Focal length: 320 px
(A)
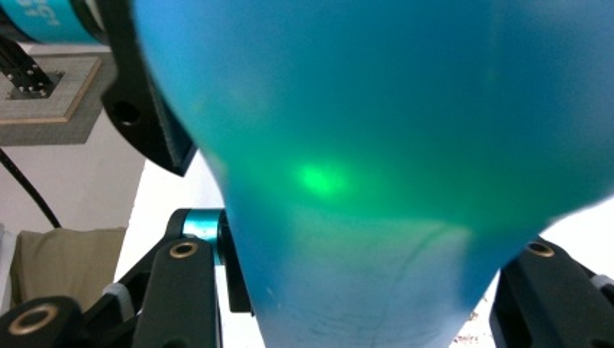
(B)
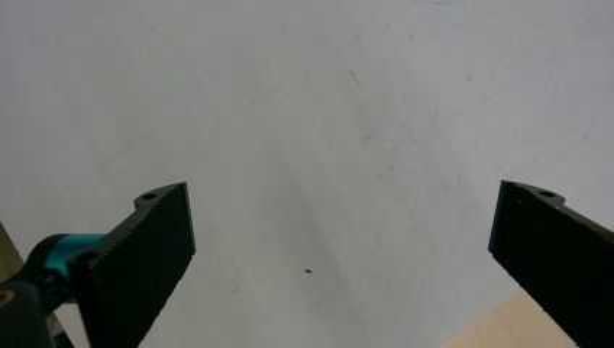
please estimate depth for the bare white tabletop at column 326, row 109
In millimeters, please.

212 mm

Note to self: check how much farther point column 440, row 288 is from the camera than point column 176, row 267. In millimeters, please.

124 mm

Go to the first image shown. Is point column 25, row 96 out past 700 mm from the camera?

yep

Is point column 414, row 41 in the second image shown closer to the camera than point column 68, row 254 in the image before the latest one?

yep

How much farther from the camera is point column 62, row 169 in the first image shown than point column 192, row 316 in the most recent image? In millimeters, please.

1094 mm

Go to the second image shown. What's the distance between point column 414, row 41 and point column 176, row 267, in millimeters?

210 mm

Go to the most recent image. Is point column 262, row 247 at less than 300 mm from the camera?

yep

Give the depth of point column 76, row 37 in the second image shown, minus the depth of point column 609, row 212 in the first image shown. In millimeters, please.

-53 mm

